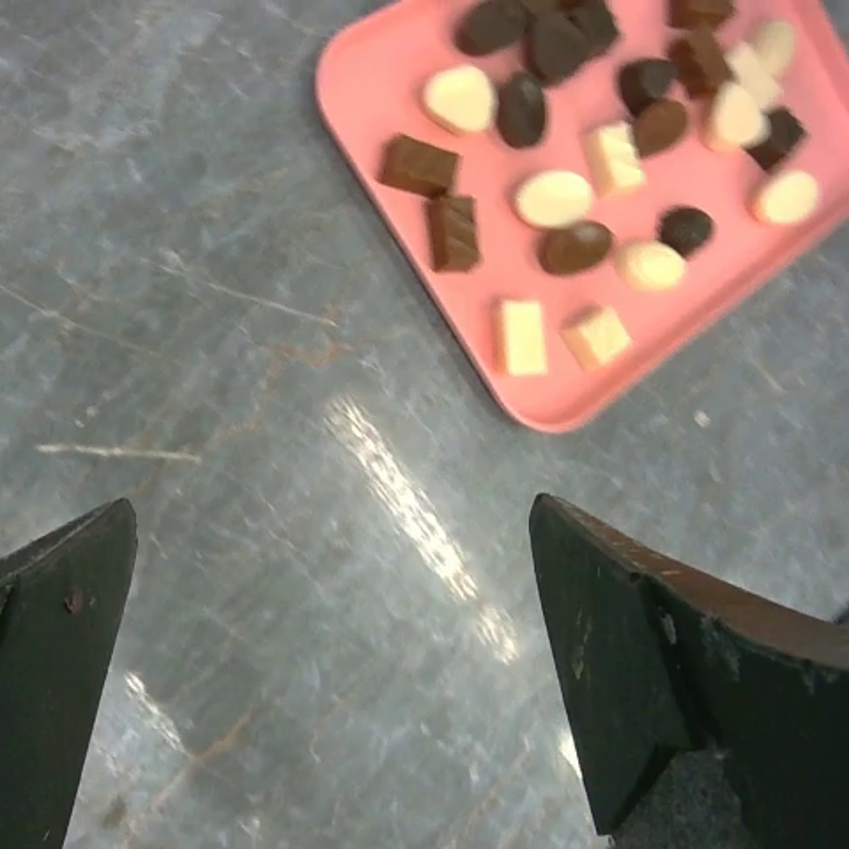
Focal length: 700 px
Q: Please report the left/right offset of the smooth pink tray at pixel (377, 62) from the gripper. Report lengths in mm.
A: right 21 mm
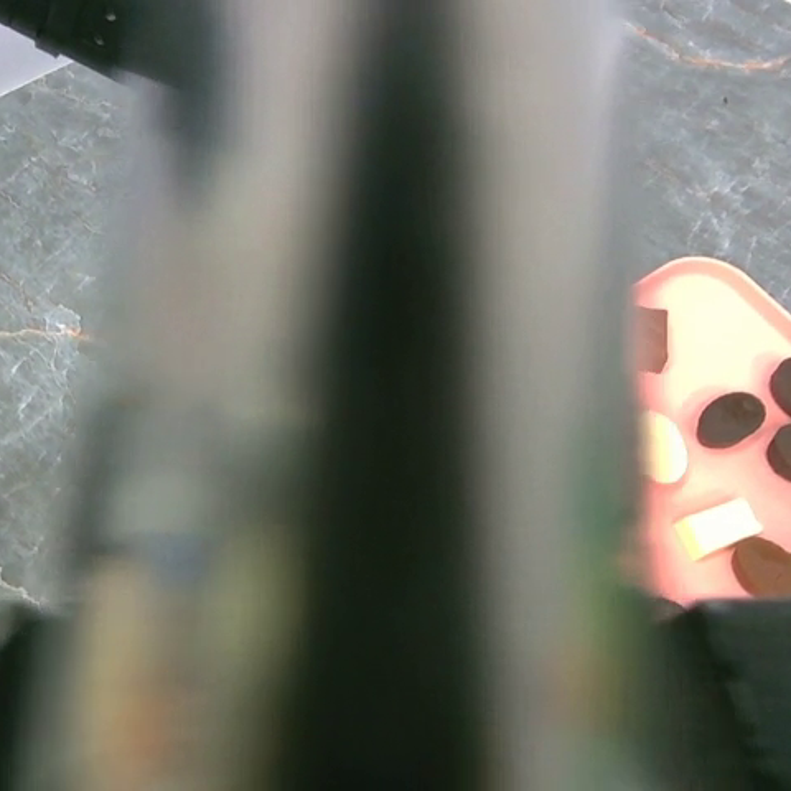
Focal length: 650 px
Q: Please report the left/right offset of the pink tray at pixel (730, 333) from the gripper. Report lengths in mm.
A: right 201 mm
